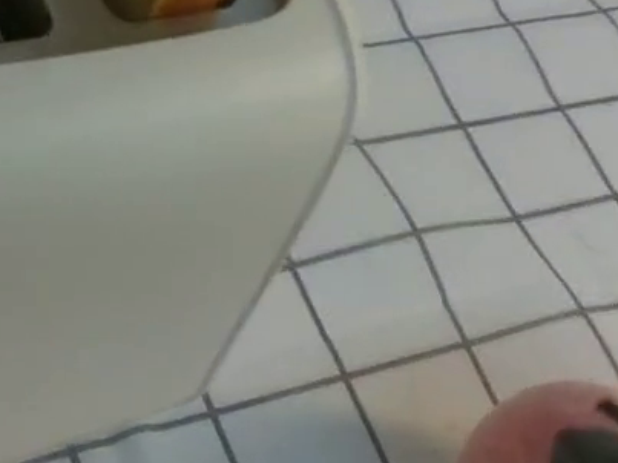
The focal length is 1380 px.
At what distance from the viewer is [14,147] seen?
0.243m

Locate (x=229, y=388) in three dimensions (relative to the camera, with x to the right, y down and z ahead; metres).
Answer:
(-0.025, 0.048, 0.428)

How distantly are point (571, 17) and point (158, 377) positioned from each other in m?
0.319

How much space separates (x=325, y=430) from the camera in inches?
17.09

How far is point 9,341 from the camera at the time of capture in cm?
29.2

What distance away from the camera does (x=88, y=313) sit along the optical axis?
297 mm

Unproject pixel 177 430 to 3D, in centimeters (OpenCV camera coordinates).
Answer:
(-3.9, 5.9, 41.2)

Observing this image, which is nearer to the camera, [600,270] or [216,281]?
[216,281]

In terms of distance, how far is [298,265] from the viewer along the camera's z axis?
466mm

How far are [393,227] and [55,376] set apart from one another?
0.200m

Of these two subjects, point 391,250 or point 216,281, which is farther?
point 391,250

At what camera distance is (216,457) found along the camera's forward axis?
413mm

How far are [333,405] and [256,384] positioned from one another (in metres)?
0.026

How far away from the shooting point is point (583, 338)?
0.505m

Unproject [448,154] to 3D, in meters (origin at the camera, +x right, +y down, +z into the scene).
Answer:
(0.051, -0.029, 0.526)

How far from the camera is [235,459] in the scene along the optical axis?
0.415m

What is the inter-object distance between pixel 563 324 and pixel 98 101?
11.31 inches

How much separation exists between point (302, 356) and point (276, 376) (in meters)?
0.013

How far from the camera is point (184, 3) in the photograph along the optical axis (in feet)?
0.908

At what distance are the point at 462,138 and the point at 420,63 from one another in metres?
0.036
